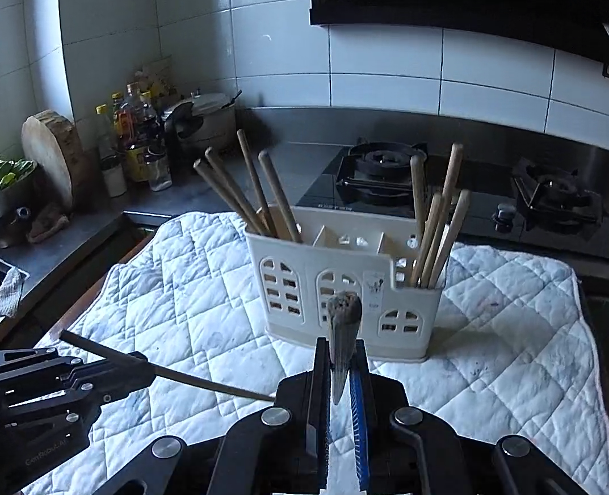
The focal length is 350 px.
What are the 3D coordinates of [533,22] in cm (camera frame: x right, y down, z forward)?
(56.3, -58.8, 60.7)

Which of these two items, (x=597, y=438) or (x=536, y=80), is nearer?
(x=597, y=438)

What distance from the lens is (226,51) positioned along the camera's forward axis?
1.026m

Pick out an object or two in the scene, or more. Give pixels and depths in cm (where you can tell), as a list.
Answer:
- holder (334, 286)
- gas hob (493, 192): 74.1 cm
- chopping block (53, 154): 70.7 cm

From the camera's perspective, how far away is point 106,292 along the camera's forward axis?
0.496 meters

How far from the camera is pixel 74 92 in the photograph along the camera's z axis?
2.640 feet

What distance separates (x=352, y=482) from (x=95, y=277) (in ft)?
2.429

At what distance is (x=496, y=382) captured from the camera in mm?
315

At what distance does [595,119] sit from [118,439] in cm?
127.0

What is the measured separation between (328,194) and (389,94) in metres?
0.431

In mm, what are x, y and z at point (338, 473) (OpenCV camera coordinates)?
(26, 198, 261)

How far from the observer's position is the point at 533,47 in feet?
2.265

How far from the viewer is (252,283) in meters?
0.489

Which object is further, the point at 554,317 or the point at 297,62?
the point at 297,62

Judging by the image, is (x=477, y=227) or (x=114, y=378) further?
(x=477, y=227)

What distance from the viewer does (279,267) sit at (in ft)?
1.107

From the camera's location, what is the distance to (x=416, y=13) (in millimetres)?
724
